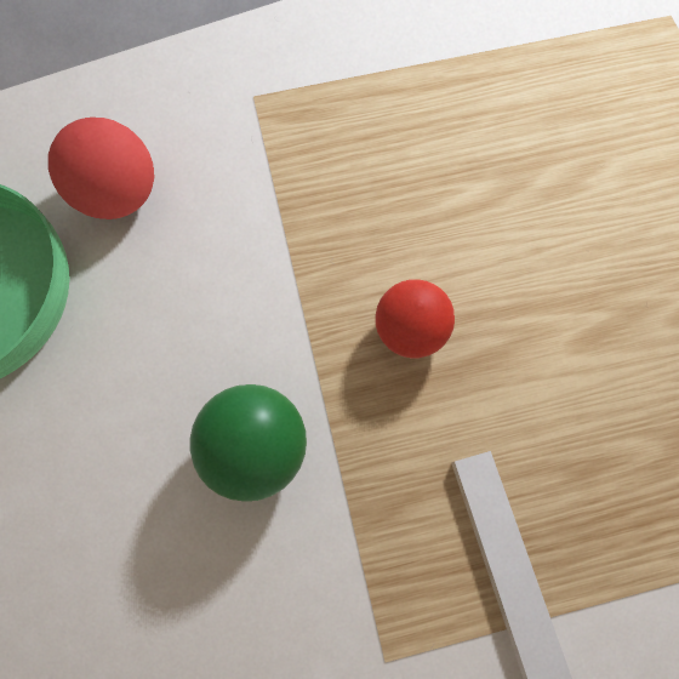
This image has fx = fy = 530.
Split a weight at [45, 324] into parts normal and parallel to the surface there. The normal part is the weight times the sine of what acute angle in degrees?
~6 degrees

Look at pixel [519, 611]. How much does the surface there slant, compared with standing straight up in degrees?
~90 degrees

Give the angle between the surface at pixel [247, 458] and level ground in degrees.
~24 degrees

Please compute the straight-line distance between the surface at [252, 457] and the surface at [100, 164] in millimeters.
~179 mm

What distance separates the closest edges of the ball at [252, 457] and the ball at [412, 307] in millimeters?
~59 mm

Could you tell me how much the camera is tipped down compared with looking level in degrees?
~72 degrees

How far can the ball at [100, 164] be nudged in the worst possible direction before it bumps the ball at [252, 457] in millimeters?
~127 mm

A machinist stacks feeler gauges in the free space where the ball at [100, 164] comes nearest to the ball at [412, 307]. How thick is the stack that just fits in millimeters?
~151 mm

